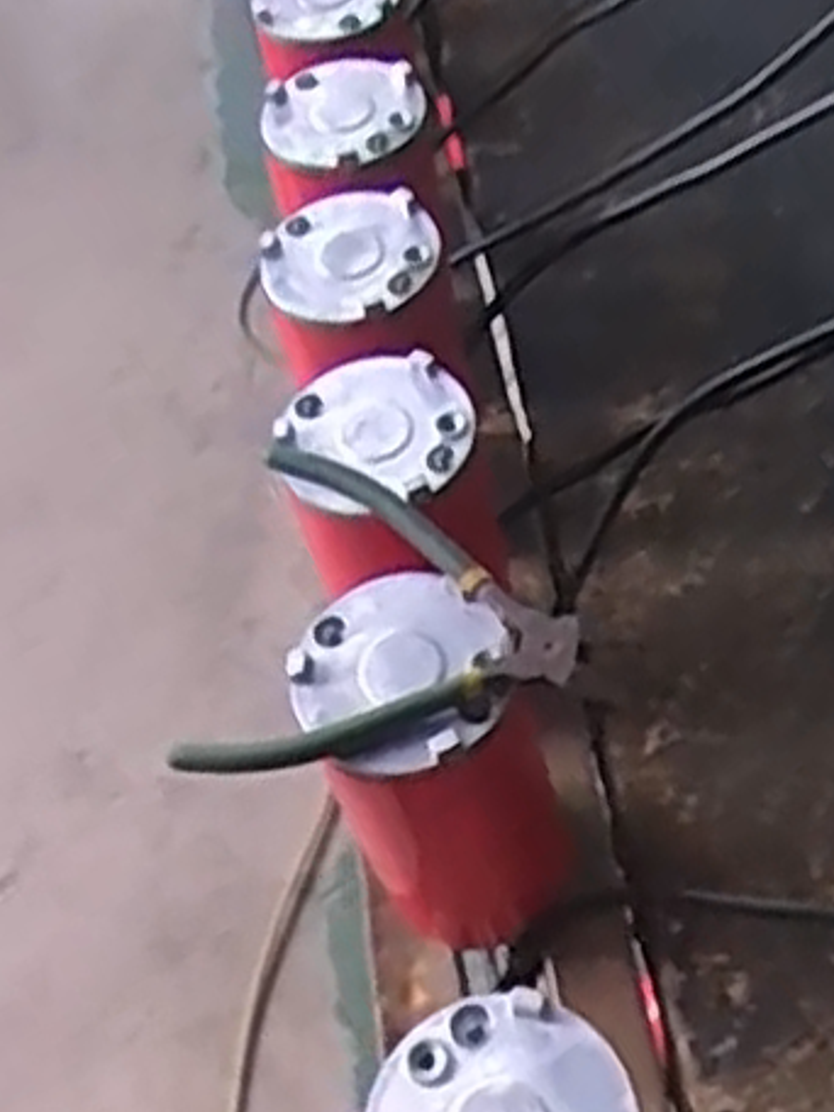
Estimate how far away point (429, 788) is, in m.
0.53
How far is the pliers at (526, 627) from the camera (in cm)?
51.9
